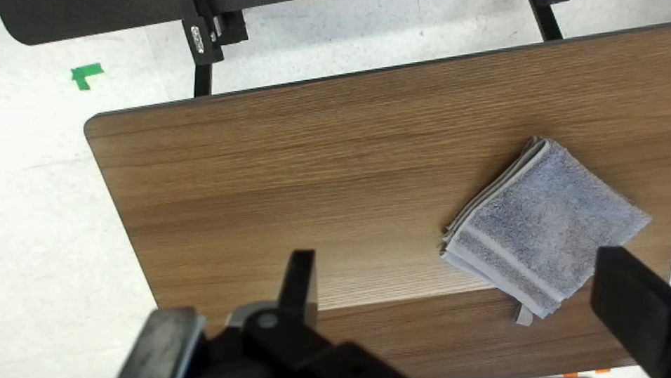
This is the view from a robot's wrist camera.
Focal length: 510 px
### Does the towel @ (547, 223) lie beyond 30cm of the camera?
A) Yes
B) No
A) Yes

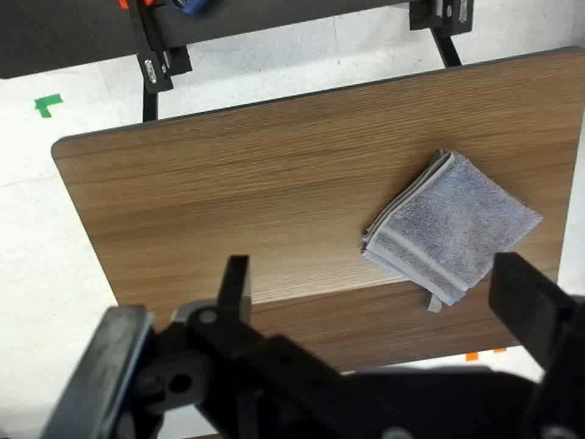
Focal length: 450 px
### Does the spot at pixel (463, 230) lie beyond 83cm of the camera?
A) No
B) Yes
A) No

